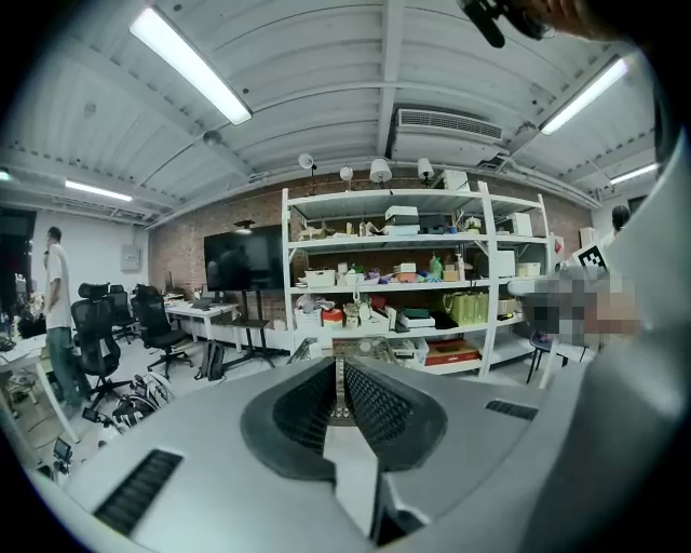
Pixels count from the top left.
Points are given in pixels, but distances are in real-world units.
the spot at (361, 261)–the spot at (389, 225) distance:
66 centimetres
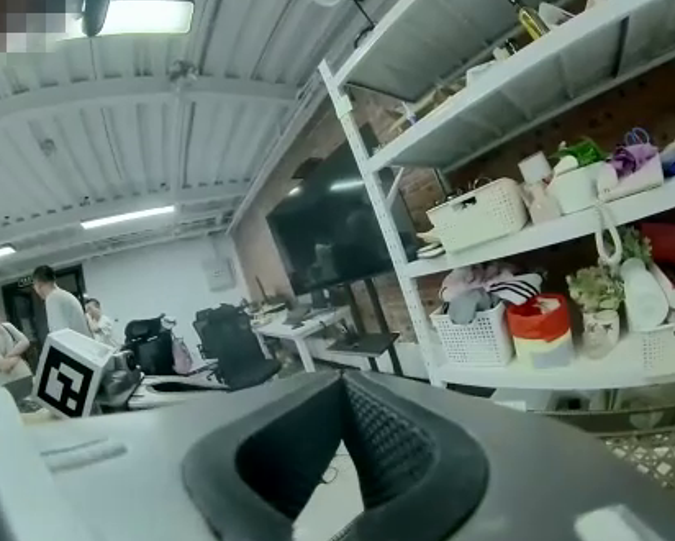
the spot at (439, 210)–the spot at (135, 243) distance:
479 centimetres
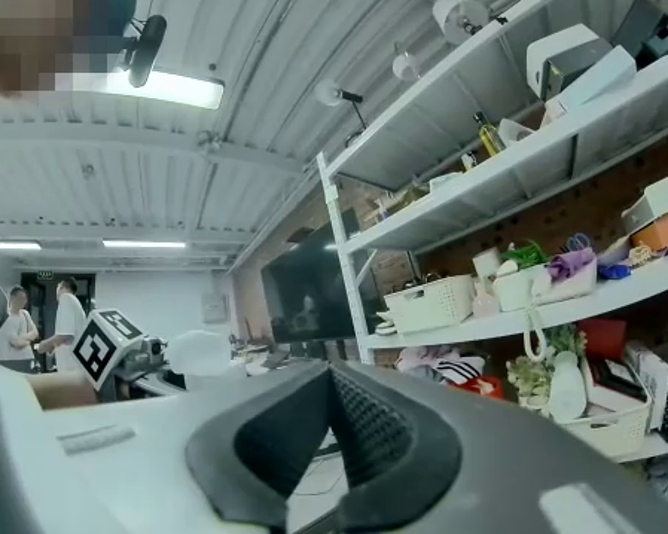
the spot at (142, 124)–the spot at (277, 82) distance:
123 centimetres
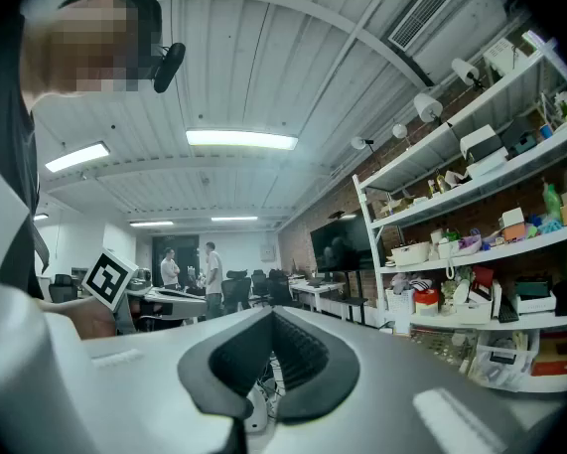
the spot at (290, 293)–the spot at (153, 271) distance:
447 centimetres
